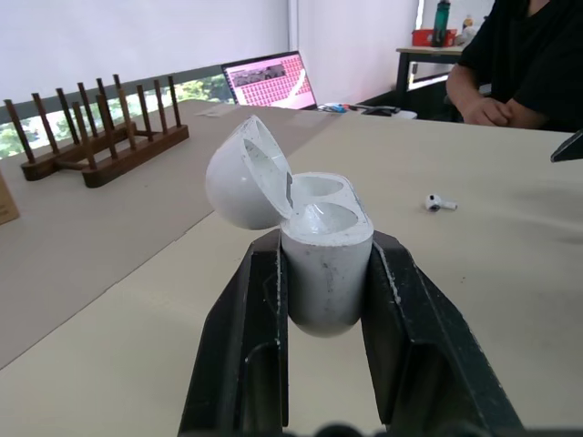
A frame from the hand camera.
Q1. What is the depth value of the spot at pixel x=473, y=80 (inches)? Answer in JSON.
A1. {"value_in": 35.7}

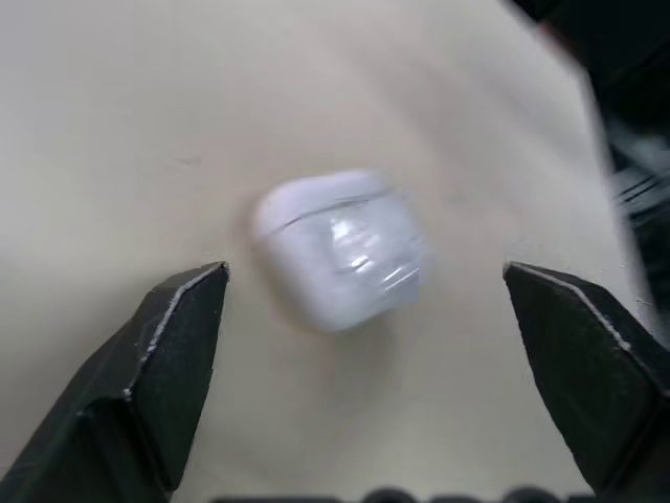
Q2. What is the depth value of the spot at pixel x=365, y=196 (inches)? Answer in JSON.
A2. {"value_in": 4.8}

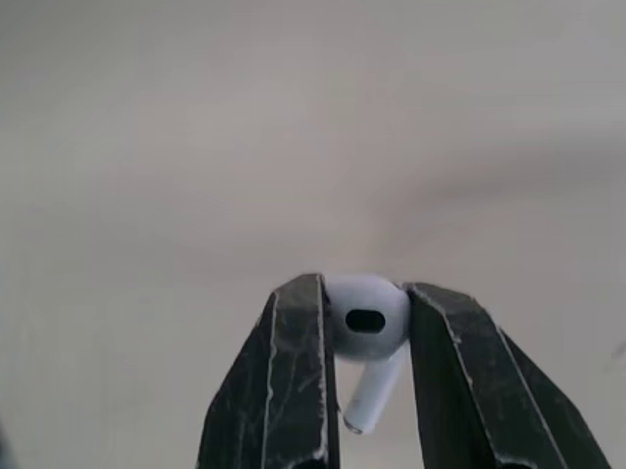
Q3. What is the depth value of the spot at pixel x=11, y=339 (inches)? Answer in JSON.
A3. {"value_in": 4.5}

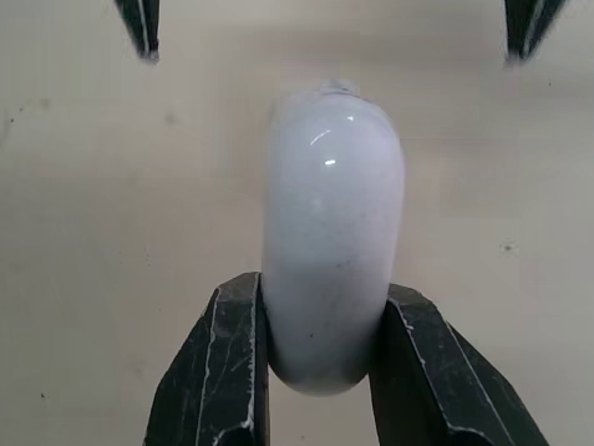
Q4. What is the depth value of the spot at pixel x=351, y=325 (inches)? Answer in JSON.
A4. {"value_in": 3.0}

